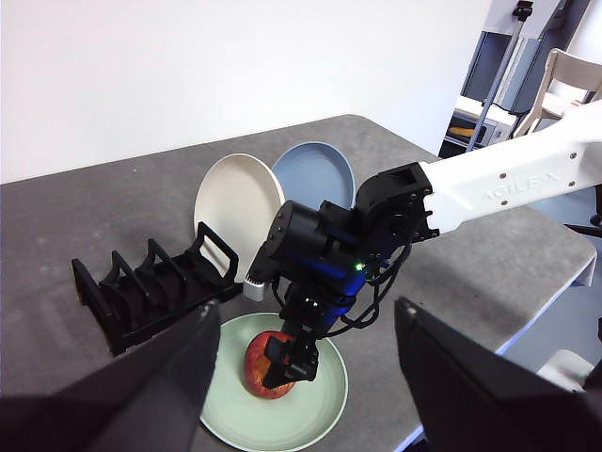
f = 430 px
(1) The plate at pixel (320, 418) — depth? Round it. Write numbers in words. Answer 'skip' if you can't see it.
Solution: Fifty-two centimetres
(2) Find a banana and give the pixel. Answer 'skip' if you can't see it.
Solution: skip
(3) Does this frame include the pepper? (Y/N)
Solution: N
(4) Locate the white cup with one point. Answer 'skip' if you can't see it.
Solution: skip
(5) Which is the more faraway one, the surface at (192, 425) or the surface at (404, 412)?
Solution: The surface at (404, 412)
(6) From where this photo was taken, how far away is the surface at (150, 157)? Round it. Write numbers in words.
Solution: Ninety-six centimetres
